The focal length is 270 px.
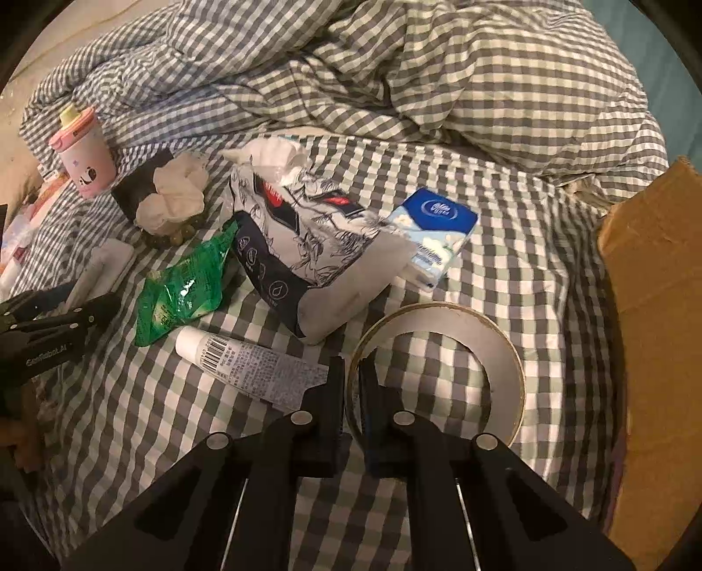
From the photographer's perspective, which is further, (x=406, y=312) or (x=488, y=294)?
(x=488, y=294)

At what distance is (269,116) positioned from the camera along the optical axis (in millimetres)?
280

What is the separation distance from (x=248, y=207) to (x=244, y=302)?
2.38 inches

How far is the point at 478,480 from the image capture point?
0.050m

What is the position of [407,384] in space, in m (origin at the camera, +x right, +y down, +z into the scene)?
(0.030, 0.048, 0.138)

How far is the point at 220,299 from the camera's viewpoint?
0.136 metres

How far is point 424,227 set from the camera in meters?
0.170

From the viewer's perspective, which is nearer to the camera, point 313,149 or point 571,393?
point 571,393

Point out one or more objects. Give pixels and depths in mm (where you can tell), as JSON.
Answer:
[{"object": "green packet", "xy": [184, 286], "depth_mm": 142}, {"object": "white tube", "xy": [250, 365], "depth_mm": 133}, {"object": "patterned tissue pack", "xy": [307, 246], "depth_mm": 119}, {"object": "tape roll", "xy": [496, 347], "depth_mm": 131}, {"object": "bunched checked duvet", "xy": [439, 79], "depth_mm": 177}, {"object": "brown cardboard box", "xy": [650, 308]}]

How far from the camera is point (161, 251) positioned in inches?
7.32

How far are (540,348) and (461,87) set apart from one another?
22.1 centimetres

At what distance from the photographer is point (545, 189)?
20.8 cm

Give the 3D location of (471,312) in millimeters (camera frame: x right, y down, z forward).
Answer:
(63, 9, 133)

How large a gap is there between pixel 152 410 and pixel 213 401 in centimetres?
4.6

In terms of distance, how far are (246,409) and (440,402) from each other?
0.104 metres

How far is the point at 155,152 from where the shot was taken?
28.4cm

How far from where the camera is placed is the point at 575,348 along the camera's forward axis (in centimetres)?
14.4

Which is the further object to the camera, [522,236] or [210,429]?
[522,236]
